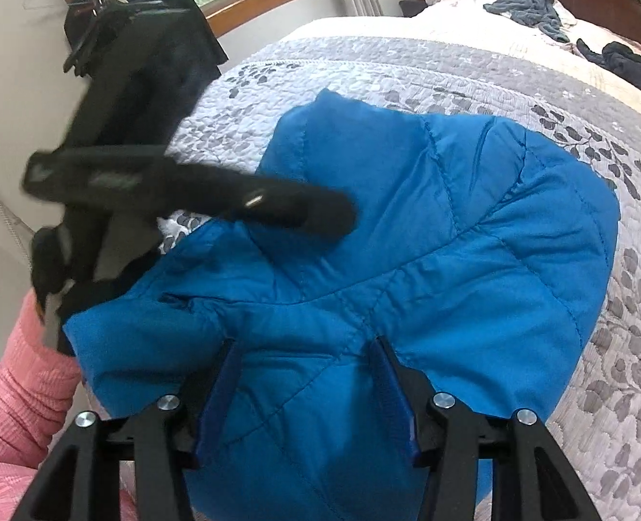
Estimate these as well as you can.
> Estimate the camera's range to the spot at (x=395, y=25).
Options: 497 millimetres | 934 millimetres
497 millimetres
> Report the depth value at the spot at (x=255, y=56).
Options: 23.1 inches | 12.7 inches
23.1 inches
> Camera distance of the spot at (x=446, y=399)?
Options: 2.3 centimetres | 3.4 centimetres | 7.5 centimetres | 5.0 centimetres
7.5 centimetres
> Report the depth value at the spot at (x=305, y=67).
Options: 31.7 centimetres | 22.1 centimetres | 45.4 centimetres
45.4 centimetres
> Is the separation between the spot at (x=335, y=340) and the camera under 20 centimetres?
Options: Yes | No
Yes
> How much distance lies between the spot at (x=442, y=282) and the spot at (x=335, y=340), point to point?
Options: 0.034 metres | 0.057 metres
0.057 metres
